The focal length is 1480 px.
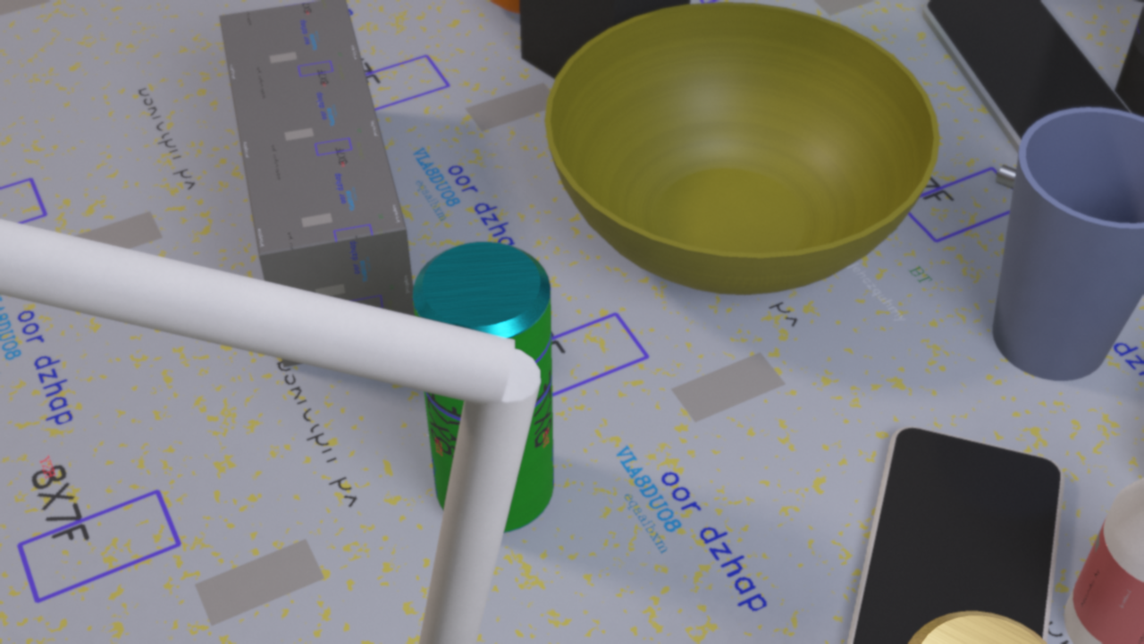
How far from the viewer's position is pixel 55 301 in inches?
9.28

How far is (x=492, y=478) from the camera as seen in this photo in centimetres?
26.2

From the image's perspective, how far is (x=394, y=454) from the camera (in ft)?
2.220

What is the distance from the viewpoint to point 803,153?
0.798 metres

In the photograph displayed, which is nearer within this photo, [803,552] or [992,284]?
[803,552]

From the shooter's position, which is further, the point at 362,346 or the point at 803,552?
the point at 803,552

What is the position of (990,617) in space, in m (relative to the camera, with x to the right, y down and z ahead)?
(0.132, 0.093, 0.466)

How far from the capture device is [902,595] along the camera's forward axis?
61.7 cm

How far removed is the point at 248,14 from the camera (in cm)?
77.3

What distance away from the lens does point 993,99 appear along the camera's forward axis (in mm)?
835

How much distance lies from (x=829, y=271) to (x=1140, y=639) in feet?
0.693

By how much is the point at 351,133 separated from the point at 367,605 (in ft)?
0.745

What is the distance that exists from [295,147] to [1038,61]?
0.436 m

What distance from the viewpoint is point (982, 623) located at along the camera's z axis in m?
0.464

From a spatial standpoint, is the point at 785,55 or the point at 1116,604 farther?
the point at 785,55

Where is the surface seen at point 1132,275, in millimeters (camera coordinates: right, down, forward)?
(244, -20, 642)

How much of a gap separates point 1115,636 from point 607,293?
0.289 m
